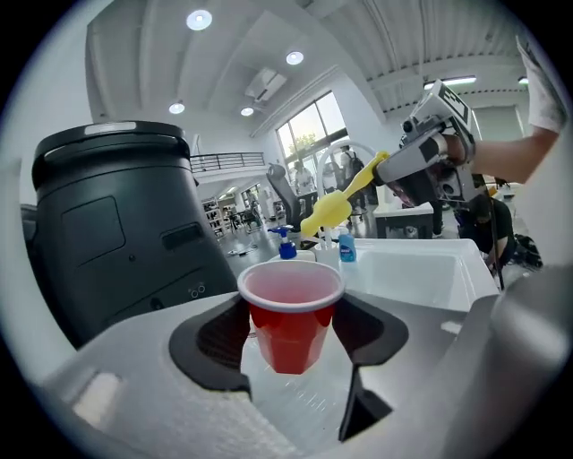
**Question:** How far does the spot at (233, 134) lie from the point of view of this shot? Answer in a sentence.
**Answer:** From where the picture was taken, the spot at (233, 134) is about 199.6 inches away.

**Question:** Camera-to-red cup at (290, 319) range? Answer in a sentence.
**Answer:** The distance between the lens and the red cup at (290, 319) is 2.9 inches.

**Question:** Estimate, in the real 3D scene, the distance from the spot at (205, 159) to the red cup at (290, 319). Answer in a sentence.
**Answer:** The distance of the spot at (205, 159) from the red cup at (290, 319) is about 241.8 inches.

**Question:** Find the depth of the spot at (303, 331). Answer in a sentence.
**Answer:** The scene depth at the spot at (303, 331) is 3.1 inches.

**Question:** i need the depth for the spot at (205, 159)
Answer in a sentence.
**Answer:** The picture puts the spot at (205, 159) at a depth of 178.1 inches.

**Question:** What's the camera depth reading for the spot at (305, 209)? Answer in a sentence.
**Answer:** Looking through the camera, the spot at (305, 209) is about 50.3 inches away.

**Question:** How far away does the spot at (286, 190) sit from the point where this was shot? Answer in a sentence.
**Answer:** Seen from the camera, the spot at (286, 190) lies at a depth of 57.3 inches.

